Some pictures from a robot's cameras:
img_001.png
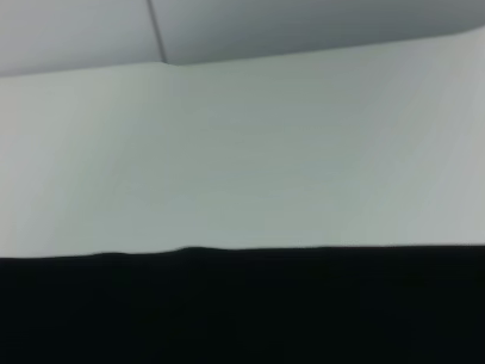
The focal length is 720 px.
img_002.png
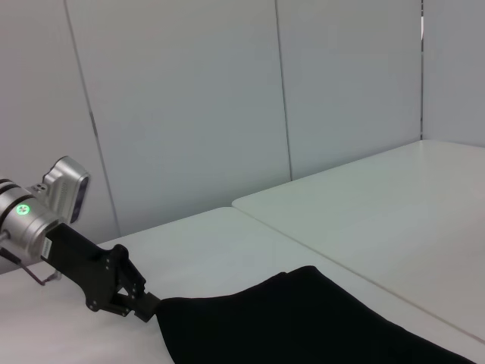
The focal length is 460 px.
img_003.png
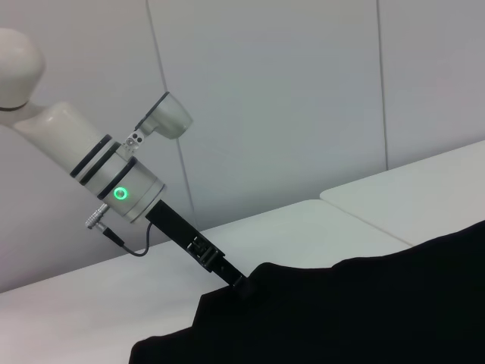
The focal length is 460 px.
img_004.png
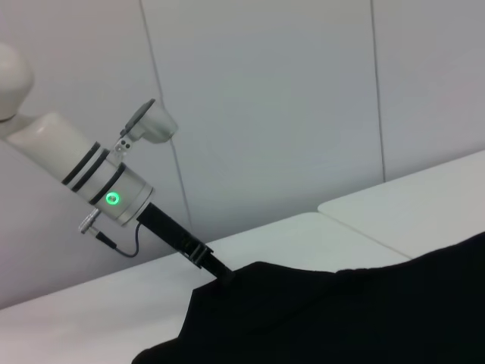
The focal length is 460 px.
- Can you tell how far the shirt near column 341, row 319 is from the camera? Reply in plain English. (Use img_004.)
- It's roughly 49.7 cm from the lens.
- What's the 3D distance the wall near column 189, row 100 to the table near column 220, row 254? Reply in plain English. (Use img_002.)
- Somewhere around 33.2 cm.
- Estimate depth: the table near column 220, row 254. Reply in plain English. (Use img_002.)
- It's about 73.4 cm away.
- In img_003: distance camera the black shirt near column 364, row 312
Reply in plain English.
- It's roughly 48.0 cm from the lens.
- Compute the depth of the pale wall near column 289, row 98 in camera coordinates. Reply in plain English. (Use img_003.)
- 81.8 cm, roughly.
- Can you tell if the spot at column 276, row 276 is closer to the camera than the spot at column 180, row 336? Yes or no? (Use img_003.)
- no
